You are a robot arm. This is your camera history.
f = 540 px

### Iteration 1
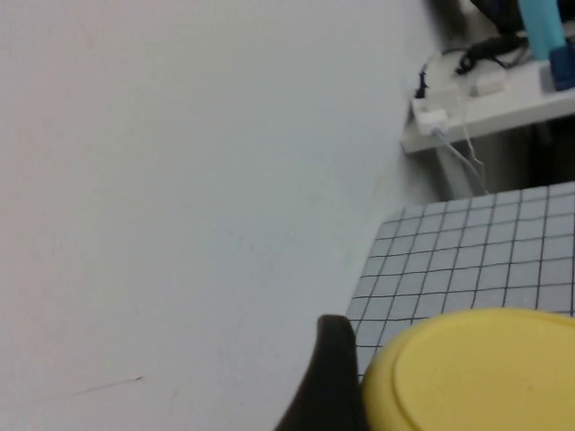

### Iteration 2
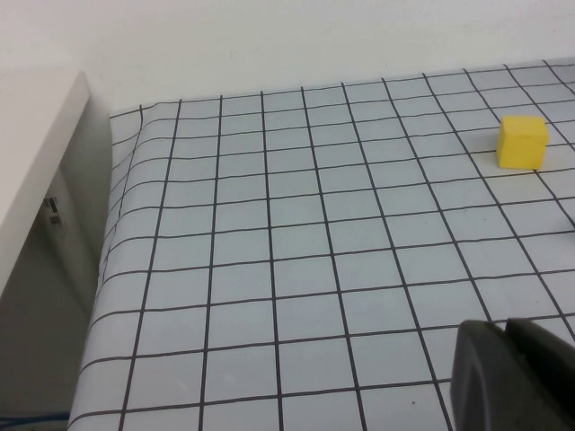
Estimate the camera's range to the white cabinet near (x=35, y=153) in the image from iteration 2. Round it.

50 cm.

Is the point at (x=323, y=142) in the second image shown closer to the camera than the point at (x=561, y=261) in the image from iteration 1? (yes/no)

Yes.

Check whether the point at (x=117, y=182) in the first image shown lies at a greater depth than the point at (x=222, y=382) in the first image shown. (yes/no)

No.

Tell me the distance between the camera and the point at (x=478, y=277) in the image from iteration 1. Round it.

79 cm.

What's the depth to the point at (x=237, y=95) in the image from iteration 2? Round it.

68 cm.

